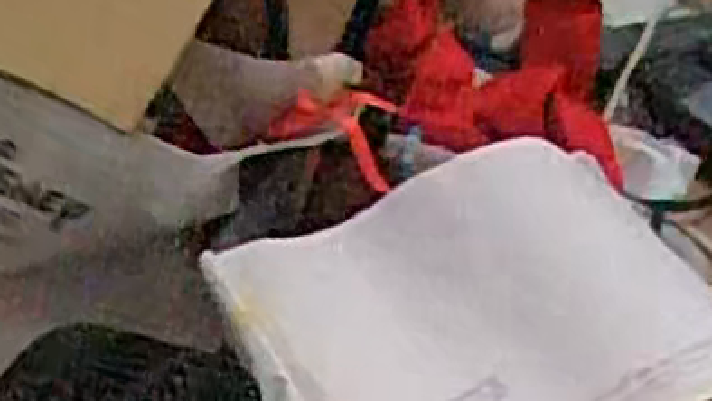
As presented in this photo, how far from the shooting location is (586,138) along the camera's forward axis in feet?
3.752

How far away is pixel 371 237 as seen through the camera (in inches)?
30.40

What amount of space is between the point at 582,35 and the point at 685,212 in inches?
7.38

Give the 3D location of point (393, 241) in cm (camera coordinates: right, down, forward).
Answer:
(2.3, 2.5, 77.7)

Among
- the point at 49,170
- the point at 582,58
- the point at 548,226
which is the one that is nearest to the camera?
the point at 49,170

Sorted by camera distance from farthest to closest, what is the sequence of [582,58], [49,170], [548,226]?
1. [582,58]
2. [548,226]
3. [49,170]

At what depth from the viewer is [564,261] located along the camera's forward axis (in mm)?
806

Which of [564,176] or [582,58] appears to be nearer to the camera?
[564,176]

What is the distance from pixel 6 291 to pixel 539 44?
55.4cm

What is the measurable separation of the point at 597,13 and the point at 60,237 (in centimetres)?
58.7

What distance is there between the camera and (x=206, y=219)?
0.755 metres

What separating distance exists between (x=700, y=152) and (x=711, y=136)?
0.025 meters

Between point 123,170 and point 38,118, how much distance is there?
56 mm

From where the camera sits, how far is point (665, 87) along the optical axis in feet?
3.738

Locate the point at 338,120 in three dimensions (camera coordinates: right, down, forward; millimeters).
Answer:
(-11, -52, 811)

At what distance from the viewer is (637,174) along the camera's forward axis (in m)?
1.030

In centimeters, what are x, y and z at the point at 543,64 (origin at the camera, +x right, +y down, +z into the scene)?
(16.3, -12.0, 112.0)

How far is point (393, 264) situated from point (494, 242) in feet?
0.211

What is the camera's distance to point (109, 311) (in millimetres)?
755

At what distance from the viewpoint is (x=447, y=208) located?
0.771 m

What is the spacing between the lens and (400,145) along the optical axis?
2.821 ft

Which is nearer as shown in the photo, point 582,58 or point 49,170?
point 49,170
